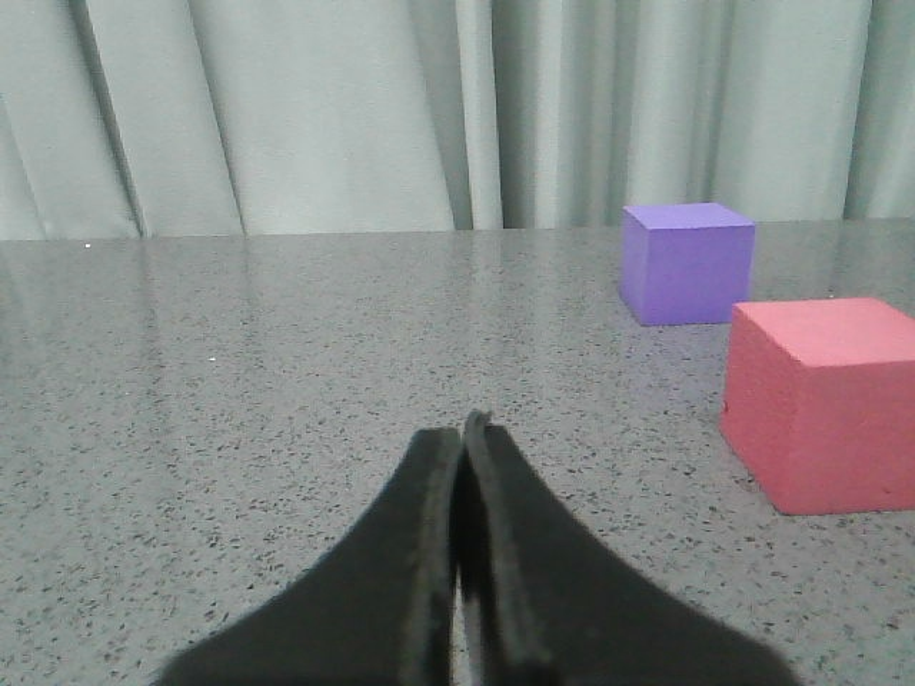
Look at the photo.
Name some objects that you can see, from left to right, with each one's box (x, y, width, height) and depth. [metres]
1. white curtain: [0, 0, 915, 239]; 0.604 m
2. purple block: [620, 203, 135, 121]; 0.403 m
3. red block: [721, 299, 194, 215]; 0.234 m

